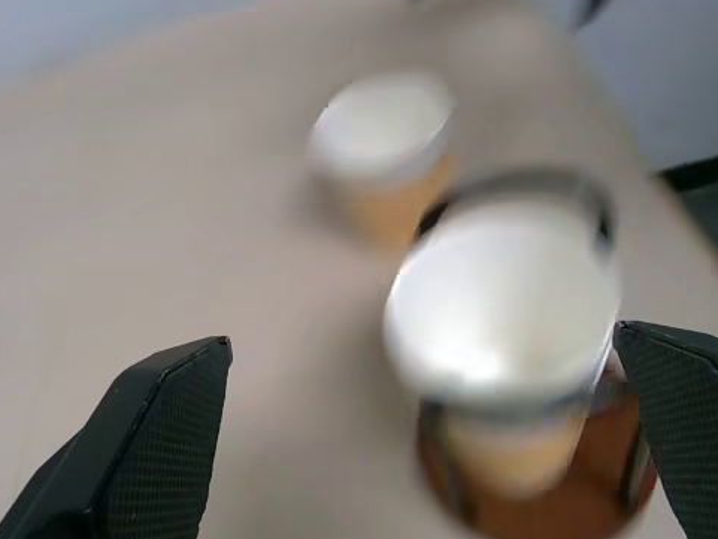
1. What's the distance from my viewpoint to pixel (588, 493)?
~0.240 m
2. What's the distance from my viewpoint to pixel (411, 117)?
~0.316 m
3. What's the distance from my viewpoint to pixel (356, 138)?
~0.314 m
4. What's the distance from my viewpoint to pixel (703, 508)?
~0.077 m
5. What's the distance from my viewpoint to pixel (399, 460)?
~0.270 m
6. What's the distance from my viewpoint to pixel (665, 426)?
~0.088 m
